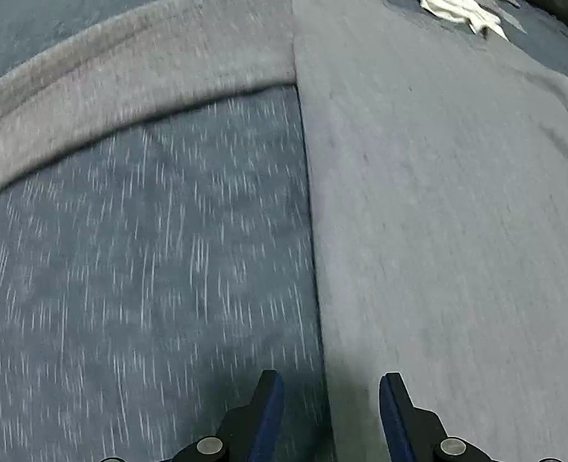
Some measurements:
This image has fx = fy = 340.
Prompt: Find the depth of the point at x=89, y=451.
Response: Somewhere near 5.1 in.

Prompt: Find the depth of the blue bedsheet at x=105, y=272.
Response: Somewhere near 7.1 in.

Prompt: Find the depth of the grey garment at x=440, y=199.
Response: Somewhere near 9.3 in.

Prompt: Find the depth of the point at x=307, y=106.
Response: Somewhere near 9.5 in.

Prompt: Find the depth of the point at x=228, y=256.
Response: Somewhere near 7.9 in.

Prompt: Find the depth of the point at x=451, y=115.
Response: Somewhere near 11.2 in.

